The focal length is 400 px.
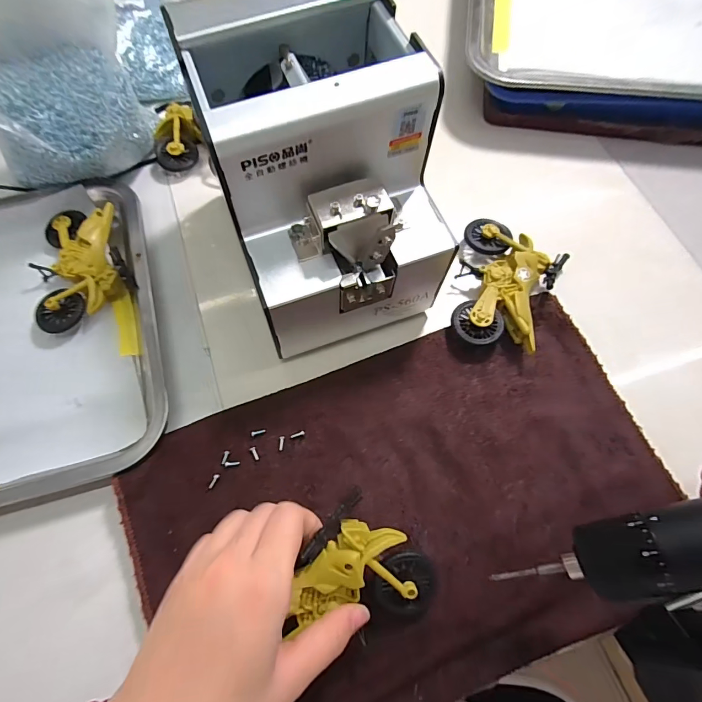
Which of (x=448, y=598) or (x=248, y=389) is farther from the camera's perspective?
(x=248, y=389)

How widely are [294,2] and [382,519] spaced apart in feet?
1.045

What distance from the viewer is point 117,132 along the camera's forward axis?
320 millimetres

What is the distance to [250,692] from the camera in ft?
0.524

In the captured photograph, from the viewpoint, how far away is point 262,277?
246mm

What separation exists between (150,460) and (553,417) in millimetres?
279

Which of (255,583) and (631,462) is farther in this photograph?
(631,462)

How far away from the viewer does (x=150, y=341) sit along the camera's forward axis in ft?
0.956

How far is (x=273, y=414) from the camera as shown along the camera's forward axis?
11.24 inches

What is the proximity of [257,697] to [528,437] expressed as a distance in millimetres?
220

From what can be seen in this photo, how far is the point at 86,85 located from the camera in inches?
12.25

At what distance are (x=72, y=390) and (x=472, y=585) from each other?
1.017ft

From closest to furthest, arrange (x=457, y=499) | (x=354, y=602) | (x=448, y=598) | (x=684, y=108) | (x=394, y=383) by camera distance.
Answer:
(x=354, y=602)
(x=448, y=598)
(x=457, y=499)
(x=394, y=383)
(x=684, y=108)

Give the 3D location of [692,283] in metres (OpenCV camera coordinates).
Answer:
(0.279, -0.054, 0.357)

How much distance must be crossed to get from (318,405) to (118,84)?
0.973 feet

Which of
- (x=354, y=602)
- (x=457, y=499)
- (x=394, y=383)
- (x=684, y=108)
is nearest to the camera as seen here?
(x=354, y=602)

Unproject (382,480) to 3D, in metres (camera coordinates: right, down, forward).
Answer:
(0.021, 0.088, 0.271)

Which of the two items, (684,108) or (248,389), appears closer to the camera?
(248,389)

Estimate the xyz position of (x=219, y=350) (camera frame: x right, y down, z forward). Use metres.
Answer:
(-0.104, 0.000, 0.312)

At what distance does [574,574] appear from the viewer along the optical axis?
19.5cm

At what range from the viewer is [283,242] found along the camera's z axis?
25.4cm

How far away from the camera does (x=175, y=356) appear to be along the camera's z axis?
0.303 m

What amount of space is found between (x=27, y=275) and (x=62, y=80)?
15.4 cm
